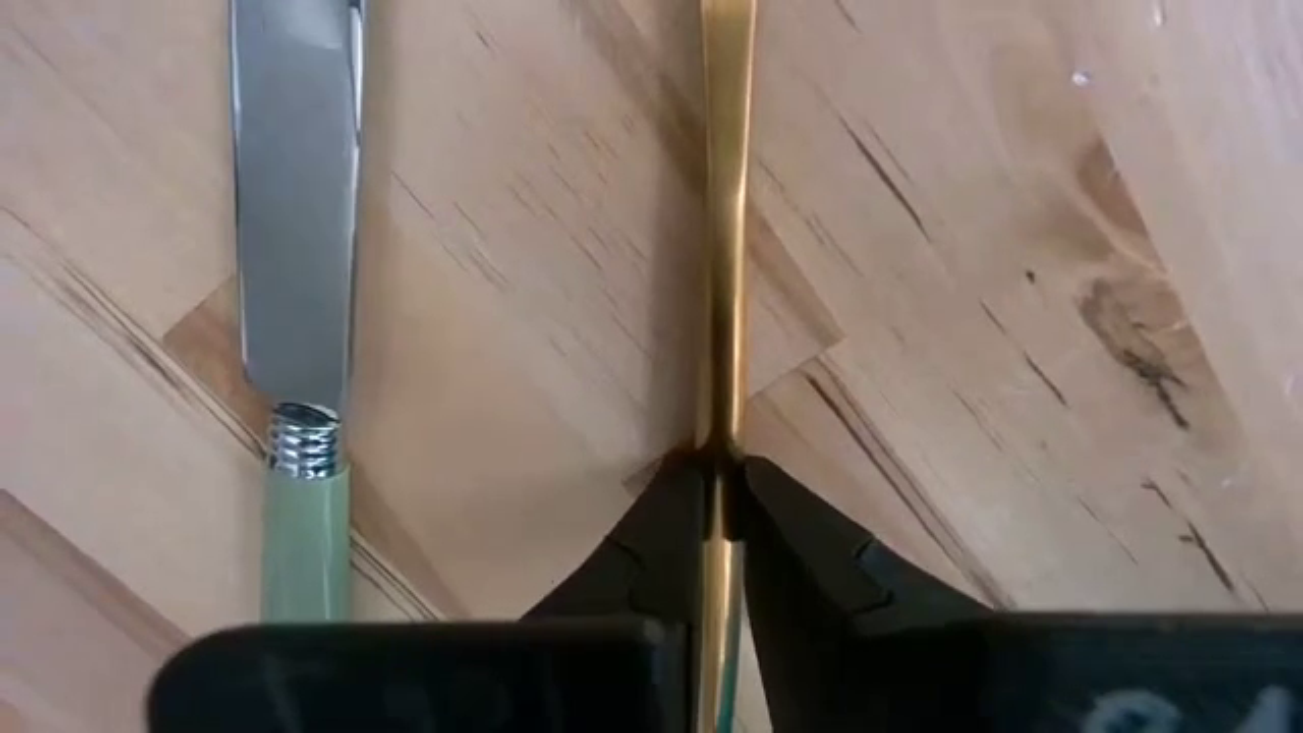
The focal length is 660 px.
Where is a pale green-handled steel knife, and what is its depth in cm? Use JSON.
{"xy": [296, 37], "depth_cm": 7.8}
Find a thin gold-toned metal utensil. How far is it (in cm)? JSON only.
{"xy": [725, 416], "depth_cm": 9.6}
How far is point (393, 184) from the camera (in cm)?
8.4
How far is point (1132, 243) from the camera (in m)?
0.088
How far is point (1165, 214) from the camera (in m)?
0.087
